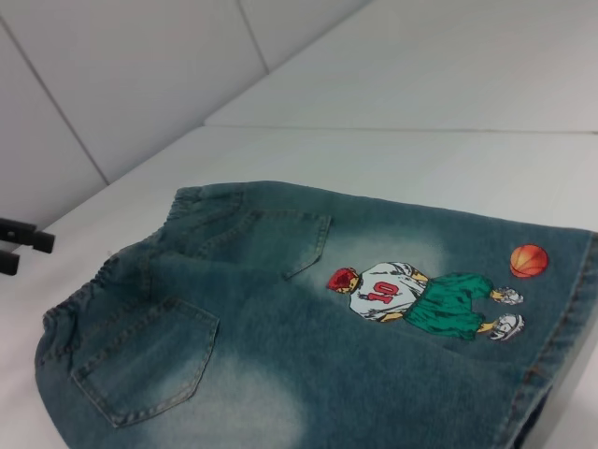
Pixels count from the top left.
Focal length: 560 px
the camera and the white tiled wall located at column 112, row 66 more than 2 meters apart? Answer yes or no. -> No
What's the distance to the surface at column 254, row 80 from the camera position? -> 1.109 meters
Tell me how far into the scene the surface at column 224, row 21 sits, measured from the camera. -> 1.041 meters
Hey, which is nearer the camera, the surface at column 359, row 203 or the surface at column 511, row 38? -> The surface at column 359, row 203
Tell me the distance from the viewpoint to the surface at column 533, row 57. -> 0.699 meters
How far does the camera sit from the surface at column 259, row 279? -> 0.482 meters
What depth would a depth sensor at the camera report for the surface at column 455, row 187? -> 0.532 meters
What's the as-the-crow-flies distance from the surface at column 259, row 279 to the white tiled wall located at column 112, row 66? -> 0.618 meters
